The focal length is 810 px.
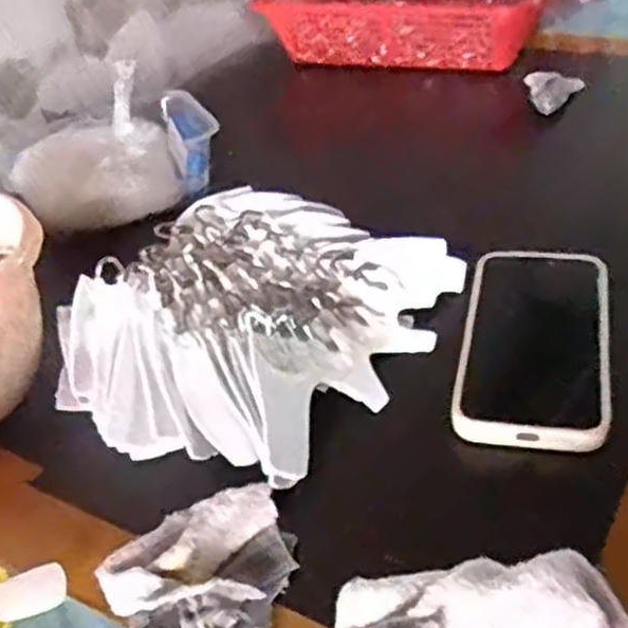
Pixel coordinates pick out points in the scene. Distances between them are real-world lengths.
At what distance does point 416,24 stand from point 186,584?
61.0cm

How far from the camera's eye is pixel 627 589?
1057 millimetres

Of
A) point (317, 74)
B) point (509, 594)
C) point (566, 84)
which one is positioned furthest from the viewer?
point (317, 74)

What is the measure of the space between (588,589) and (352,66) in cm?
65.0

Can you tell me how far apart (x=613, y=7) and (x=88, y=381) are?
757 millimetres

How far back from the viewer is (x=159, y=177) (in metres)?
0.66

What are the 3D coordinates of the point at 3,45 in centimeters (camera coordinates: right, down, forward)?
(-25.7, -22.2, 68.8)

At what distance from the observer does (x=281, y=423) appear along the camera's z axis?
1.359 ft

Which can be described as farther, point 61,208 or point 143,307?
point 61,208

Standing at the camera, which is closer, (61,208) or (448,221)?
(61,208)

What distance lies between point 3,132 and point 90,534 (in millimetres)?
422

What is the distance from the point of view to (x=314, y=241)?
535 millimetres

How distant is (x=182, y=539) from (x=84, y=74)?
0.53m

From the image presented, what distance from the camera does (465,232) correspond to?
939mm

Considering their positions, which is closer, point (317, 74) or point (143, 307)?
point (143, 307)

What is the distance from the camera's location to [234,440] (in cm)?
42.2

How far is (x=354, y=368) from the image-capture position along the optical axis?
469 mm

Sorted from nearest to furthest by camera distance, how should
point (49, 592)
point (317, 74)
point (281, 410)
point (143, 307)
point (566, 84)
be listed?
point (49, 592) < point (281, 410) < point (143, 307) < point (566, 84) < point (317, 74)

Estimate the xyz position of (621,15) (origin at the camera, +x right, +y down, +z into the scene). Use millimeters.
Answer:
(348, -338, 914)

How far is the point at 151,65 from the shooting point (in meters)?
0.82

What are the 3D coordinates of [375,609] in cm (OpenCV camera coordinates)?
(2.7, 12.8, 35.0)

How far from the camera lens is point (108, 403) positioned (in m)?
0.44

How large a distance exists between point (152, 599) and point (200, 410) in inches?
4.25
